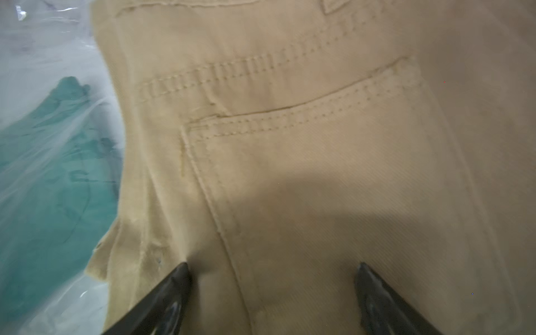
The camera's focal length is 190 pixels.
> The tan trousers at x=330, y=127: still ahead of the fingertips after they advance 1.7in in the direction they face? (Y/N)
N
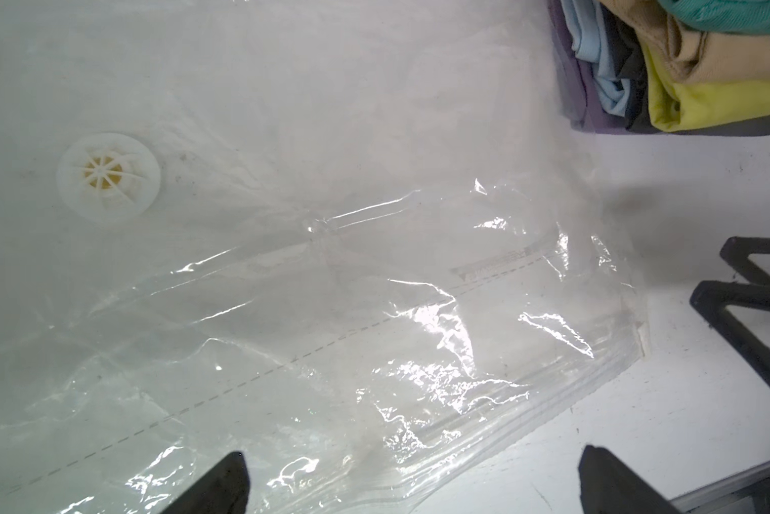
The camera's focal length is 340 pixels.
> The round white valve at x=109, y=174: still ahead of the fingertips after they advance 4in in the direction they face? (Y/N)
Y
